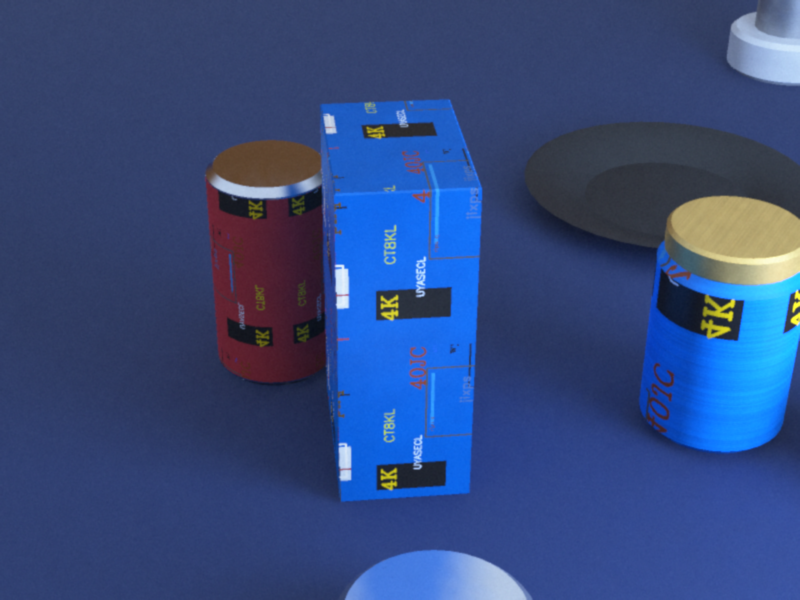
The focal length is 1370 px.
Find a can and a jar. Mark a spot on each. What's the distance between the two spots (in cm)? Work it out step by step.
Can: pixel (268, 260), depth ≈ 71.2 cm
Jar: pixel (723, 324), depth ≈ 66.1 cm
Gap across the image ≈ 22.7 cm
Depth gap = 71.2 - 66.1 = 5.1 cm
Distance = sqrt(gap across the image^2 + depth gap^2) = sqrt(22.7^2 + 5.1^2) = 23.3 cm
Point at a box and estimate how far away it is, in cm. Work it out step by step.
Location: (399, 296)
Opposite edges: (399, 101), (409, 496)
Apparent size = sqrt((409 - 399)^2 + (496 - 101)^2) = 395 px
Actual size ≈ 19.3 cm
Distance from the camera = focal length * actual size / apparent size = 1370 * 19.3 / 395 = 66.9 cm
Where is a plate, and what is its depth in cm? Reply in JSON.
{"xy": [653, 176], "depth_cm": 97.8}
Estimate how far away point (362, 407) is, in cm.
64.3
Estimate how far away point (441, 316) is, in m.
0.62
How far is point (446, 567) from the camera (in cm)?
58.1
